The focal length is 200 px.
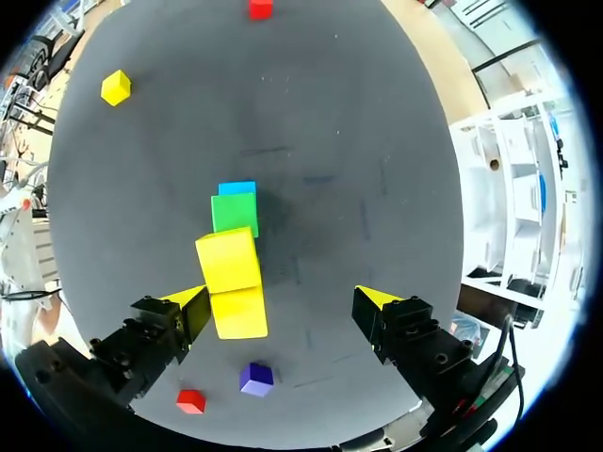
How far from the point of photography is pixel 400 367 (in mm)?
49

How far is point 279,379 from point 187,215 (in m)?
0.231

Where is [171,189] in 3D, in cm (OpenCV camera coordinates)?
(-11.7, -3.0, 17.3)

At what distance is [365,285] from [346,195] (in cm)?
10.5

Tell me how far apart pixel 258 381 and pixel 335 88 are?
0.345 metres

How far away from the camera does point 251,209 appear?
0.423 feet

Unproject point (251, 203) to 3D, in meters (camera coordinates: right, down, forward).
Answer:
(-0.025, -0.010, 0.129)

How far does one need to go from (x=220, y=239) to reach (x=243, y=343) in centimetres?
16.1

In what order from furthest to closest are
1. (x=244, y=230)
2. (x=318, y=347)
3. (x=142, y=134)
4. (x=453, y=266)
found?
(x=453, y=266)
(x=318, y=347)
(x=142, y=134)
(x=244, y=230)

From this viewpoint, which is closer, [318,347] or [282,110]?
[282,110]

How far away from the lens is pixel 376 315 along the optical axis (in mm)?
76

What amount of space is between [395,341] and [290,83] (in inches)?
9.34

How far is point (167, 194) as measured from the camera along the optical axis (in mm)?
172

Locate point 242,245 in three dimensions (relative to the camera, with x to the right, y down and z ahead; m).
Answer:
(-0.024, 0.013, 0.099)

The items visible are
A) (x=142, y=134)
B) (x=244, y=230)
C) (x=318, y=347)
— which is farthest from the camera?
(x=318, y=347)

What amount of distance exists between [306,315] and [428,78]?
0.413 meters

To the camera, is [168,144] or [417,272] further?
[417,272]

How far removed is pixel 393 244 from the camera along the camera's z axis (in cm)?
21.1

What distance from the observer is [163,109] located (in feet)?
0.538

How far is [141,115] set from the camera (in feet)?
0.524

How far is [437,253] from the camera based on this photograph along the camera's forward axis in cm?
22.5

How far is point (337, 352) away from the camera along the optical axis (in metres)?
0.209
